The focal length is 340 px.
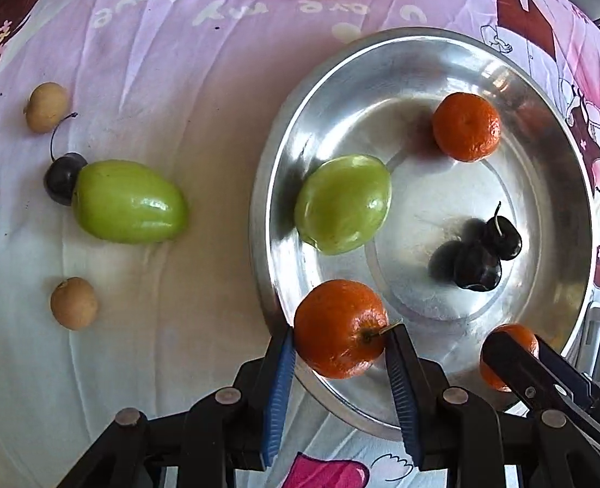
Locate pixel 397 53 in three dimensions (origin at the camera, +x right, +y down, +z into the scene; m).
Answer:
(0.049, -0.103, 0.152)

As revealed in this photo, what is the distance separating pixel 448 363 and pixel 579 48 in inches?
14.33

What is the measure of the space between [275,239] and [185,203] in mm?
47

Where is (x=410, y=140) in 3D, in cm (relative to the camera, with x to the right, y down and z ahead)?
(6.3, -6.1, 18.0)

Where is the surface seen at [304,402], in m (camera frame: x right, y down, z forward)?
(0.001, 0.084, 0.162)

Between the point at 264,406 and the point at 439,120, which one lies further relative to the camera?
the point at 439,120

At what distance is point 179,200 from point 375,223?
0.290 feet

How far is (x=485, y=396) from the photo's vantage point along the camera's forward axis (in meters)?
0.168

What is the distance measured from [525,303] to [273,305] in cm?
18.2

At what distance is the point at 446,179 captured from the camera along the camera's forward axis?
0.607 feet

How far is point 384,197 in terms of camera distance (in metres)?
0.144

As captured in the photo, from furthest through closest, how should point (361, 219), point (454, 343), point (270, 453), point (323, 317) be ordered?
point (454, 343) → point (361, 219) → point (323, 317) → point (270, 453)

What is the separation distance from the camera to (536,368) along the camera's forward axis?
113mm

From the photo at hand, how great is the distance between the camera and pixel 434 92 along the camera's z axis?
0.178 metres

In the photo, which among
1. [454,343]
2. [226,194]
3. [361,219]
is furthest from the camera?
[454,343]

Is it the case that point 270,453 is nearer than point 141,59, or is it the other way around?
point 270,453

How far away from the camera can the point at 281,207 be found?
0.145 m

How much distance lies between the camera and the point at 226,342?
15.7cm

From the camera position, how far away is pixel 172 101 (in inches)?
6.08

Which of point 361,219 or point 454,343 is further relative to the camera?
point 454,343

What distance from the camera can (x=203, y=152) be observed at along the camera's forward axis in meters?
0.158

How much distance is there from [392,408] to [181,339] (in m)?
0.114

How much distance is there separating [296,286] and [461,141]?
115mm
